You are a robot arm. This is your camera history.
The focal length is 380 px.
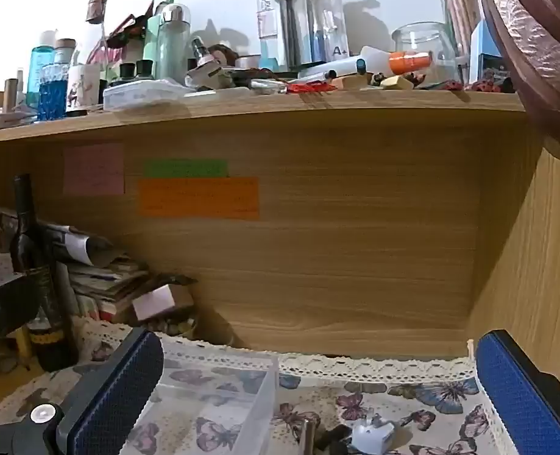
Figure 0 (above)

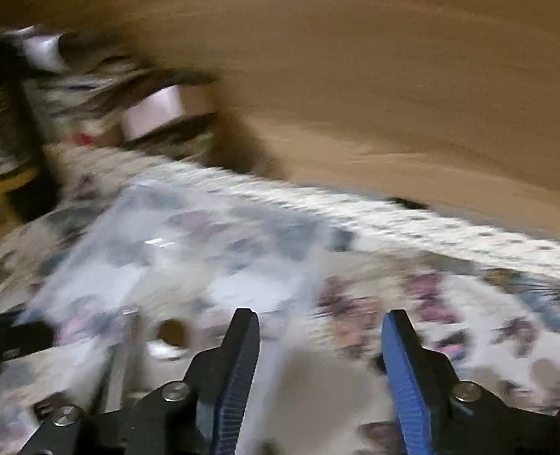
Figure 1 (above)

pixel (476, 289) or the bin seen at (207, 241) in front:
pixel (476, 289)
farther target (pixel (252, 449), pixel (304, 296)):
pixel (304, 296)
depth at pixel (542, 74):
10 in
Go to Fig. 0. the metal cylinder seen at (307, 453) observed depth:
13 in
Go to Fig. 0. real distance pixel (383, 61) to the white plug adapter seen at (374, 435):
14 in
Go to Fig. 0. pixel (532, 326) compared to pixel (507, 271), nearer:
pixel (532, 326)
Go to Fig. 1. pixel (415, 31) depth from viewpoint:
12 in
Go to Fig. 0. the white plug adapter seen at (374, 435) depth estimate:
13 in
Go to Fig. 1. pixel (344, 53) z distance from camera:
13 in
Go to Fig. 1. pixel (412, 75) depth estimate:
13 in
